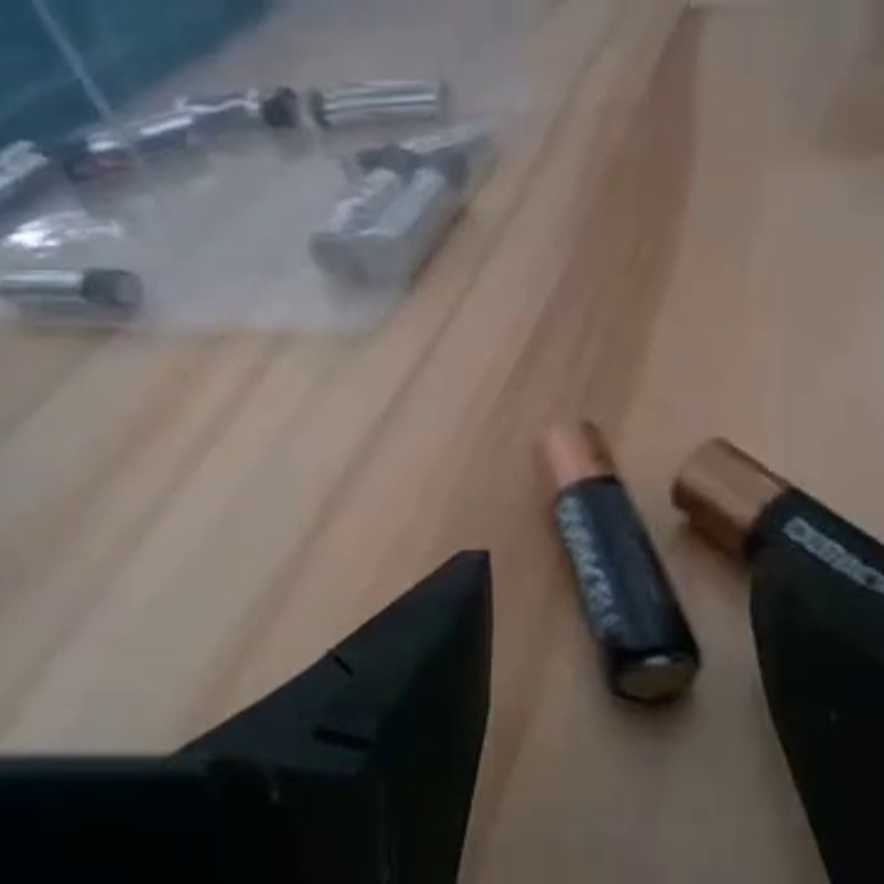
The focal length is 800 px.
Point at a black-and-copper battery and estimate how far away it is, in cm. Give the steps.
Pixel: (639, 624)
Endpoints: (575, 575), (651, 550)
Size in the image = √((651 − 575)² + (575 − 550)²) = 80 px
Real size ≈ 1.2 cm
Depth = focal length × real size ÷ size in the image = 800 × 1.2 ÷ 80 = 12.0 cm
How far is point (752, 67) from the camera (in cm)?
28.5
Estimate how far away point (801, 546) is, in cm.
11.7
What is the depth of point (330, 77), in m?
0.353
